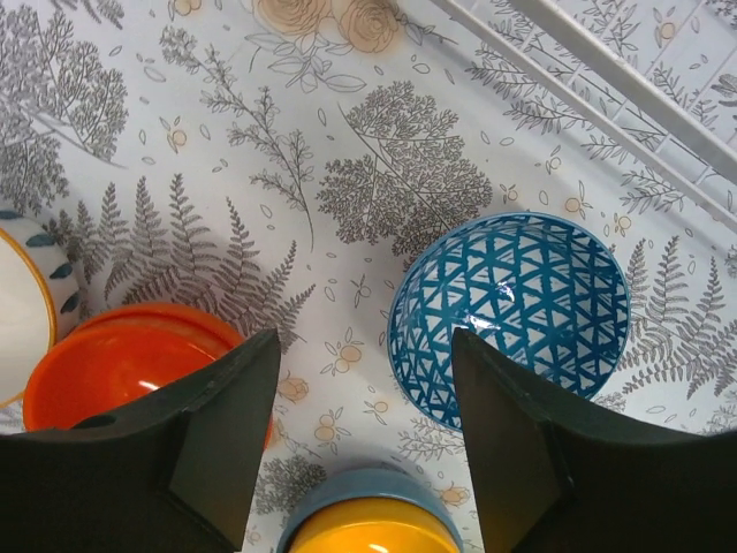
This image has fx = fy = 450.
Operator: If the robot turns its camera a little to the right, does the patterned bowl located at (523, 279) move toward the middle of the view?
Robot: yes
Operator: Would lifting the rack located at (709, 146) straight up in the picture leave it on the right side of the image?
Robot: yes
